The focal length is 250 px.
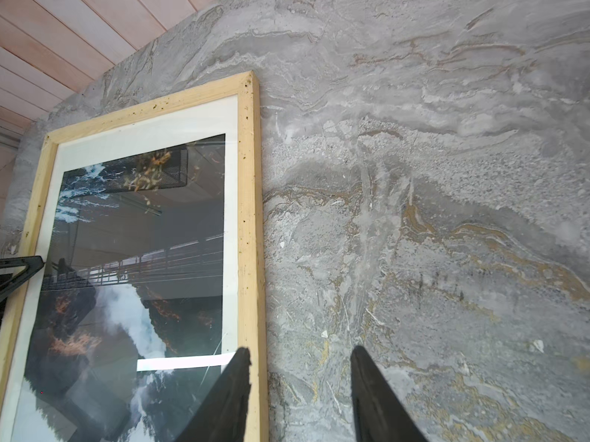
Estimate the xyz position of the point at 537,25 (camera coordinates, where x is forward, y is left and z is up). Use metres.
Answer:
(0.191, -0.189, 0.142)

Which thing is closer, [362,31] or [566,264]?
[566,264]

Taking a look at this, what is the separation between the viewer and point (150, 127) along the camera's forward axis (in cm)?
35.3

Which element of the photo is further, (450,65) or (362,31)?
(362,31)

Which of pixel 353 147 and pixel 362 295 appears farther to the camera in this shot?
pixel 353 147

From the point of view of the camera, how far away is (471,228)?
0.18m

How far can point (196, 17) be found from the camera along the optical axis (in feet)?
1.31

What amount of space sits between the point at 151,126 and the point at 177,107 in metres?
0.05

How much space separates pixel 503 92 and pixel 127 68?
57.1 centimetres

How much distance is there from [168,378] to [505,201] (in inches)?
13.07

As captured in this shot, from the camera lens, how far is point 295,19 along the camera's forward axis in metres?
0.30

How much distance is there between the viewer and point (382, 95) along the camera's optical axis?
0.24 m

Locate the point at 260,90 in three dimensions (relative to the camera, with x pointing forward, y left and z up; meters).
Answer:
(0.305, 0.042, 0.150)

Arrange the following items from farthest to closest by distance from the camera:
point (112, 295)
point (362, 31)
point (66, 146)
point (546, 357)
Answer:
point (66, 146) > point (112, 295) > point (362, 31) > point (546, 357)

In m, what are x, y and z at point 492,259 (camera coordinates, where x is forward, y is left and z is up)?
(0.175, -0.140, -0.025)

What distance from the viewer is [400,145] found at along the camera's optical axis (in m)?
0.22

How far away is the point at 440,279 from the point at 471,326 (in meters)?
0.03

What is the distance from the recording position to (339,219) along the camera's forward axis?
0.756ft

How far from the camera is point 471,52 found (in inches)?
8.19

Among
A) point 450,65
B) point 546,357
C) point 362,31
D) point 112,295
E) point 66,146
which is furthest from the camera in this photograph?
point 66,146

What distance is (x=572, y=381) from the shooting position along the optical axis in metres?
0.15

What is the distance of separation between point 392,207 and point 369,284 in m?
0.06

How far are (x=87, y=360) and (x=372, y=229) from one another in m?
0.35
